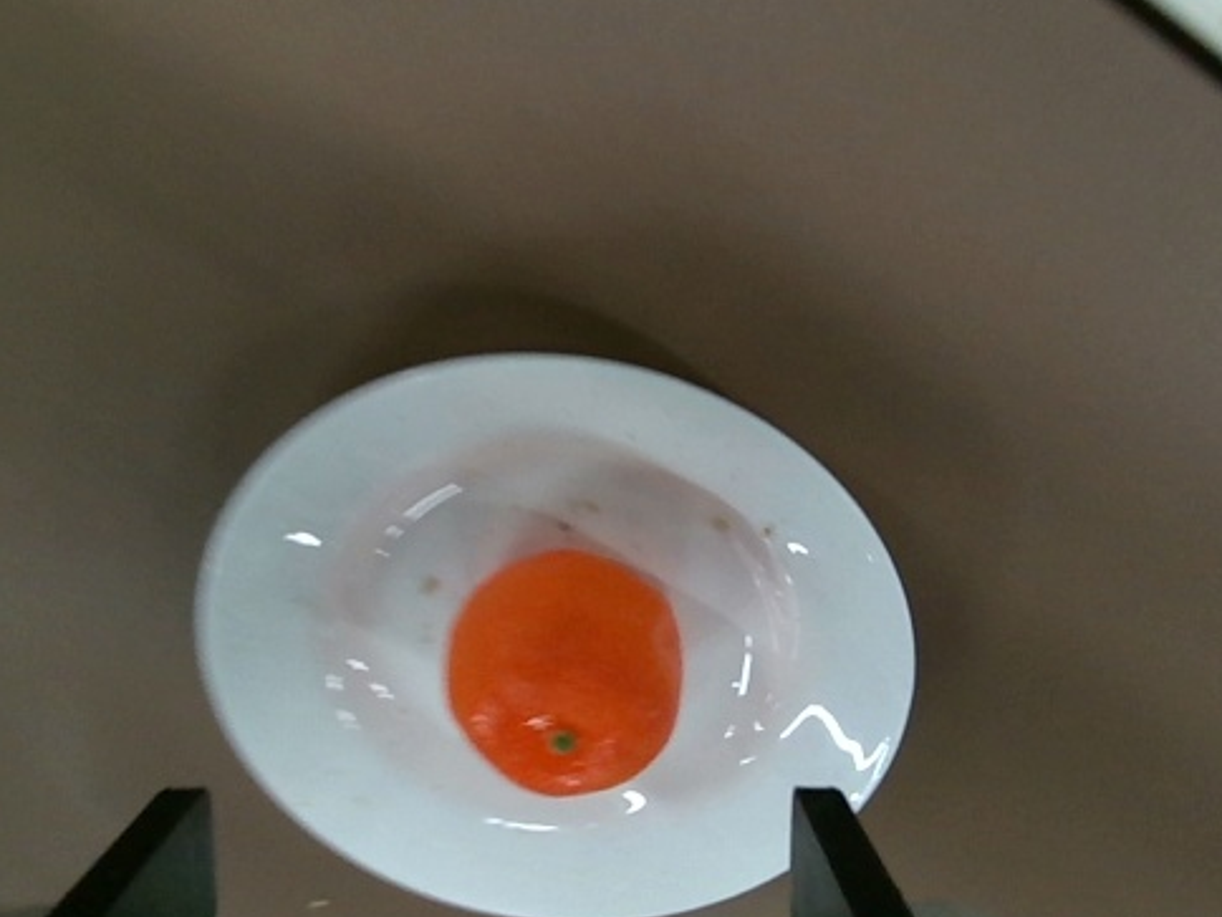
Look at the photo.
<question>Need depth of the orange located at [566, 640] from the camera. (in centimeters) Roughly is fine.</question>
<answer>From the viewpoint of this photo, the orange located at [566, 640] is 29 cm away.</answer>
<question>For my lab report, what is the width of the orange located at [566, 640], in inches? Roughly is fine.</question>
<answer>The estimated width of the orange located at [566, 640] is 3 in.</answer>
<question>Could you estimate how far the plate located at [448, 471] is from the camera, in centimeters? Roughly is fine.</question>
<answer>From the lens, the plate located at [448, 471] is about 30 cm away.</answer>
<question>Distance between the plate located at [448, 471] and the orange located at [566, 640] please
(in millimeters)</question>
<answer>Going straight from the plate located at [448, 471] to the orange located at [566, 640] covers 62 mm.</answer>
